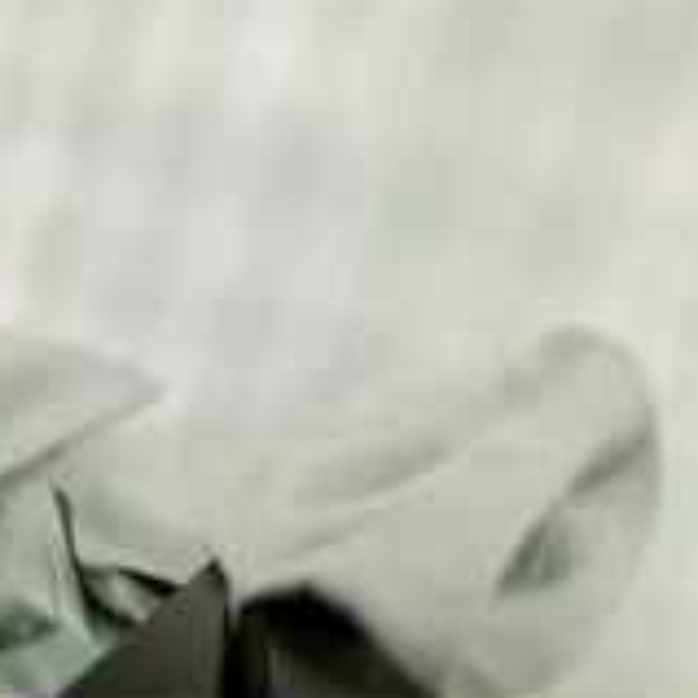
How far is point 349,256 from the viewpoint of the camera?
50.7 centimetres

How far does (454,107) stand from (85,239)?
0.777 feet

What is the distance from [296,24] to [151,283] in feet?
0.52

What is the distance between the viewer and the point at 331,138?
51.3 cm

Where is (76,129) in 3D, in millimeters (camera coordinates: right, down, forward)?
(-164, -133, 599)

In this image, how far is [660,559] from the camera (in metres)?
0.43

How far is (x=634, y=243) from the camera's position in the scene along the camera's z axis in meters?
0.44

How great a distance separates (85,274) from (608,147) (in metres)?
0.30

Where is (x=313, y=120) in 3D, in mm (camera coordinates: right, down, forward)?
(-18, -116, 518)

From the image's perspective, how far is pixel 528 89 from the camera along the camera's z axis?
0.46 m

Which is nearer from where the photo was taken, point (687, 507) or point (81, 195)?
point (687, 507)

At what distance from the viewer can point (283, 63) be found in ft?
1.74

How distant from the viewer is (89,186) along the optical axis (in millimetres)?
591

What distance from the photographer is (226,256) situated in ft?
1.78

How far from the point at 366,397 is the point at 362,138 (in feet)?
0.42

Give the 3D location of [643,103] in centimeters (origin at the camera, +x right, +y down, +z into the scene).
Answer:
(12.0, -10.1, 43.8)

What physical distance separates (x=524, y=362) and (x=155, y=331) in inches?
8.23

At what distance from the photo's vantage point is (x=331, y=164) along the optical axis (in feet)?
1.68

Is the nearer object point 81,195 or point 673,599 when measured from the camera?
point 673,599

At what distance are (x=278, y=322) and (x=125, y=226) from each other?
0.12m
